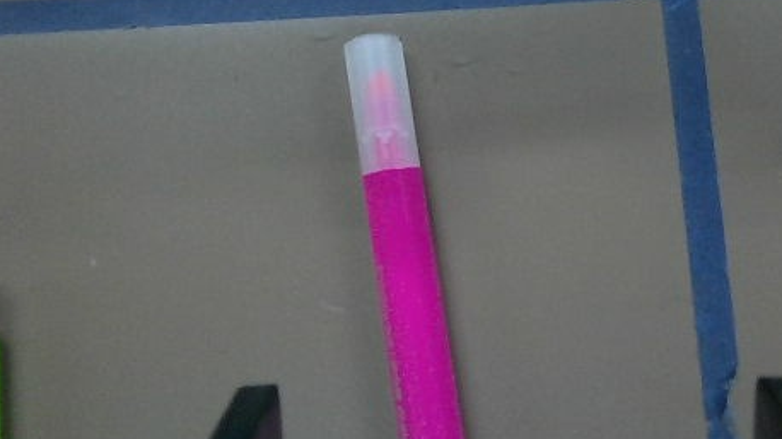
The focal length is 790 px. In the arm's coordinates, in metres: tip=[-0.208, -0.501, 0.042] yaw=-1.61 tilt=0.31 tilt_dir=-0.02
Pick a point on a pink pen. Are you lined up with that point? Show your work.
Pink pen: at (414, 320)
Going straight down, the gripper lands at: (503, 375)
Offset right in the picture: about -0.022 m
Offset up in the picture: about 0.015 m
Picture right, in the arm's axes = (cos(yaw), sin(yaw)) = (cos(-1.61), sin(-1.61)) = (-0.039, -0.999)
Picture up, in the arm's axes = (-sin(yaw), cos(yaw)) = (0.999, -0.039)
Move = offset right * picture right + offset up * picture up = -0.022 * (-0.039, -0.999) + 0.015 * (0.999, -0.039) = (0.016, 0.021) m
New position = tip + move = (-0.208, -0.501) + (0.016, 0.021) = (-0.192, -0.480) m
Distance to move = sqrt(0.016^2 + 0.021^2) = 0.026 m
Lined up (within 0.02 m)? 0.026 >= 0.02, so no
